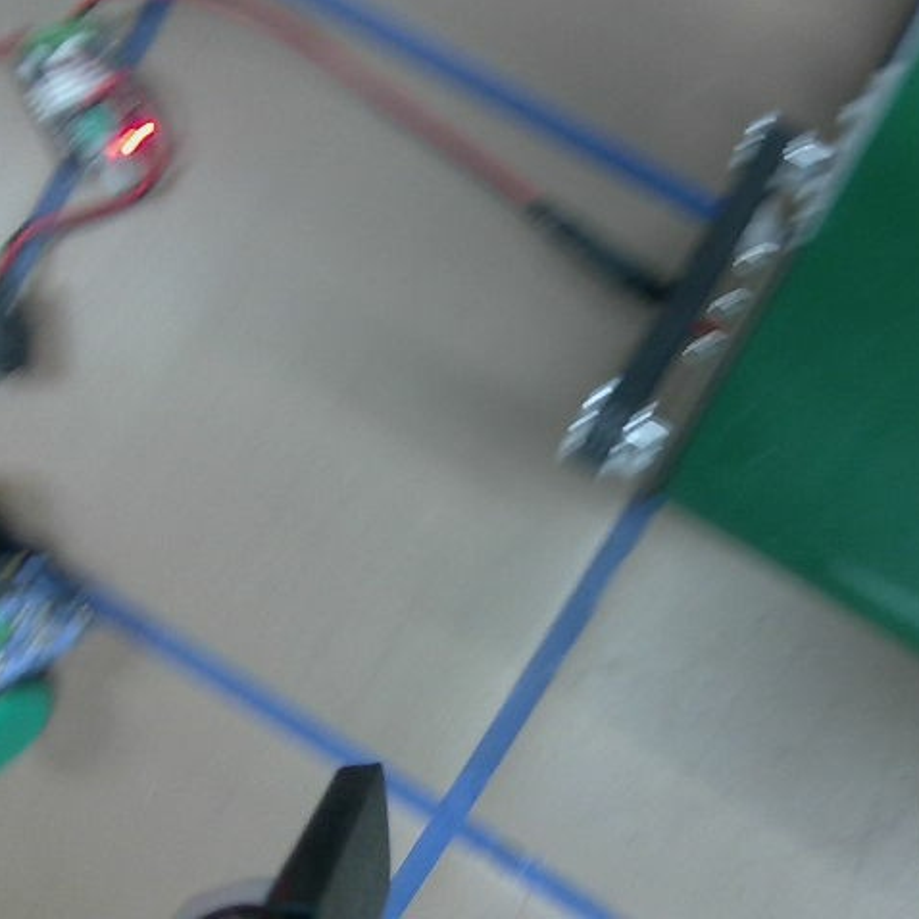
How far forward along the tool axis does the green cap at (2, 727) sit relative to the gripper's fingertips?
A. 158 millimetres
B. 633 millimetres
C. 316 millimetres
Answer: A
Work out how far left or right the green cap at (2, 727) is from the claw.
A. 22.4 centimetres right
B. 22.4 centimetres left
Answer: B
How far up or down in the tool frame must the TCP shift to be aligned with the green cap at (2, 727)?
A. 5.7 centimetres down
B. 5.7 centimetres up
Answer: A
